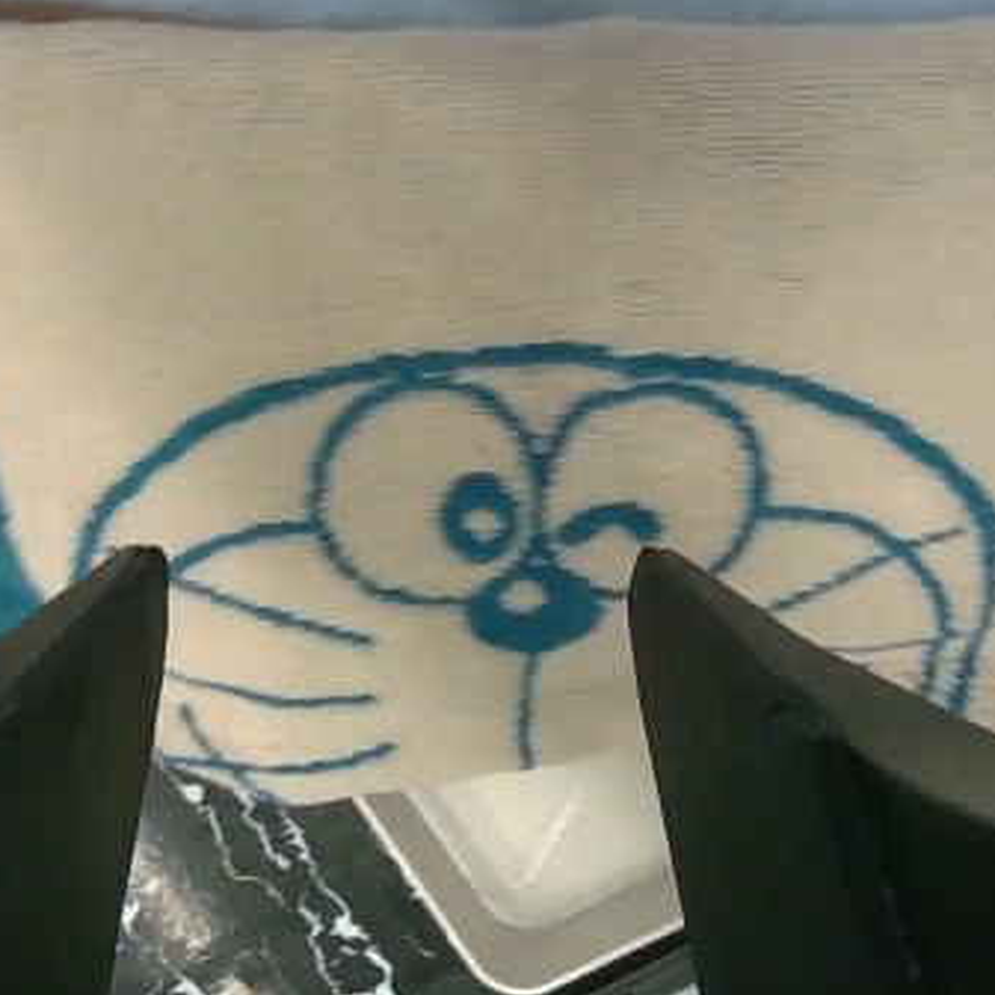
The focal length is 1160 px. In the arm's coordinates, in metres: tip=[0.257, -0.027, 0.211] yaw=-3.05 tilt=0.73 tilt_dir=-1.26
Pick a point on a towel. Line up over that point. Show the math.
Towel: pixel (928, 327)
Spot straight below the gripper: (483, 454)
Error right in the picture ~ 0.087 m
Error up in the picture ~ 0.025 m
Picture right, in the arm's axes = (cos(yaw), sin(yaw)) = (cos(-3.05), sin(-3.05)) = (-0.996, -0.091)
Picture up, in the arm's axes = (-sin(yaw), cos(yaw)) = (0.091, -0.996)
Move = error right * picture right + error up * picture up = 0.087 * (-0.996, -0.091) + 0.025 * (0.091, -0.996) = (-0.084, -0.033) m
New position = tip + move = (0.257, -0.027) + (-0.084, -0.033) = (0.173, -0.060) m
Distance to move = sqrt((-0.084)**2 + (-0.033)**2) = 0.090 m
Already lined up (within 0.02 m)? 0.090 >= 0.02, so no
